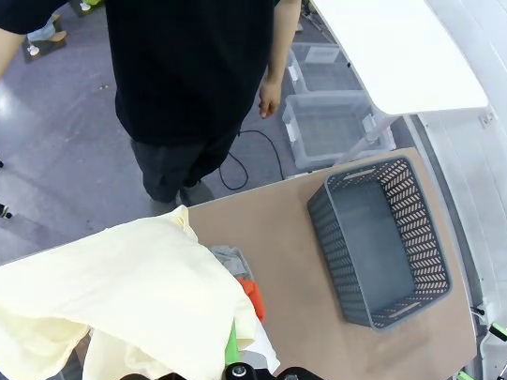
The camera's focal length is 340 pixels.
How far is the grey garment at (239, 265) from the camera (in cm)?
67.3
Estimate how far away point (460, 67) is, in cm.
88.3
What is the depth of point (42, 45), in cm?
172.2
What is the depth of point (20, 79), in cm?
166.7
